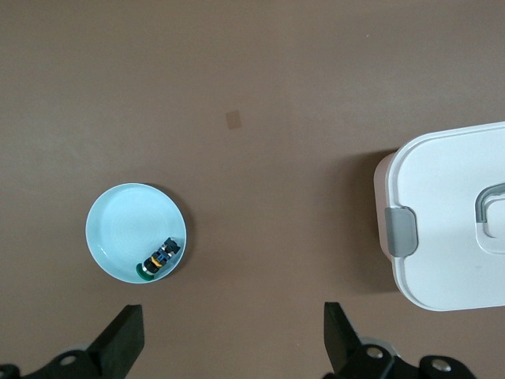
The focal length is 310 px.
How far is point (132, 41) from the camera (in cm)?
53.2
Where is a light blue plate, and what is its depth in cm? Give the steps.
Pixel: (132, 219)
Edges: (136, 183), (136, 283)
Apparent span = 283 − 183 = 100 px
True span ≈ 18.3 cm
Distance = focal length × true span / apparent span = 310 × 18.3 / 100 = 56.7 cm
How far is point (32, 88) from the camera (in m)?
0.550
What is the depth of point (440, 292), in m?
0.394
